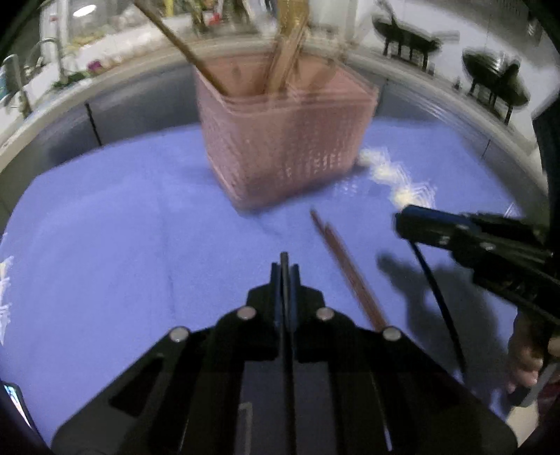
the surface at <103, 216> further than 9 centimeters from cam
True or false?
true
